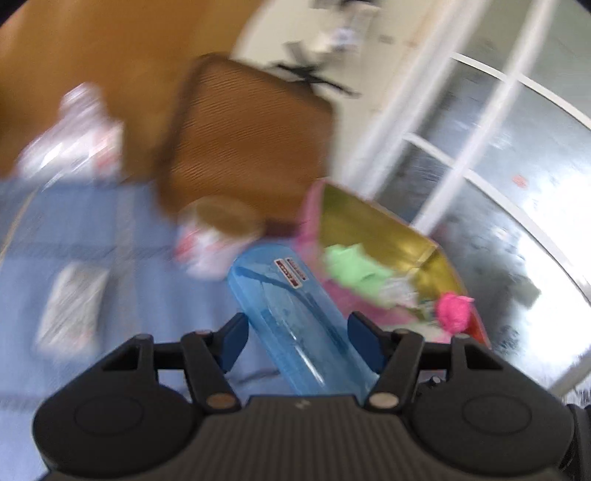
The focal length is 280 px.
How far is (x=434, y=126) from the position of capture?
57.4 cm

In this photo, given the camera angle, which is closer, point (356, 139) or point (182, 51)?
point (182, 51)

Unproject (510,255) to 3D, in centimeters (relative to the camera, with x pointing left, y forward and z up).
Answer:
(-41.4, 43.3, -0.3)

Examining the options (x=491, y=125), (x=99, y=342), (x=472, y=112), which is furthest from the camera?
(x=472, y=112)

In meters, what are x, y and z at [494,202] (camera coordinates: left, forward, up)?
(-0.391, 0.455, 0.105)

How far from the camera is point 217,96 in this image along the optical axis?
0.38 meters

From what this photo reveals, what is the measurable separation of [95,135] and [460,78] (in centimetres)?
76.2

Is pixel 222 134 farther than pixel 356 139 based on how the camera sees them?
No

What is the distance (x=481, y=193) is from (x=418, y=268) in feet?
0.71

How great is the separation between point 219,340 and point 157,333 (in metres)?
0.14

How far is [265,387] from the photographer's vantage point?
20.9cm

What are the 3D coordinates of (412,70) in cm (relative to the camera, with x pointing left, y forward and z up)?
(-27.7, 54.1, 46.3)

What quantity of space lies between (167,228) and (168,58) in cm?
27.8

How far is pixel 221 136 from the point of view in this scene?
1.384 feet

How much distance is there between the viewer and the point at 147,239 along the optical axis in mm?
277

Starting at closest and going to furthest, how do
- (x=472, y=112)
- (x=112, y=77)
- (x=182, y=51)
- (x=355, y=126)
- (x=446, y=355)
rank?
(x=446, y=355) → (x=112, y=77) → (x=182, y=51) → (x=472, y=112) → (x=355, y=126)

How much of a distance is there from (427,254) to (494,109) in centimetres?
36.1

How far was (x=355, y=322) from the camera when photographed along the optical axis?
12.6 centimetres

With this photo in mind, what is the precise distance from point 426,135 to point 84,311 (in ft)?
2.40

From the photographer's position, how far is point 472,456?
0.119 feet

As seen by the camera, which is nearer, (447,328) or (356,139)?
(447,328)

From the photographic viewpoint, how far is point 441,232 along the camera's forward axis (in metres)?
0.56

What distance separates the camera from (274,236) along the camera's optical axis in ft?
1.31
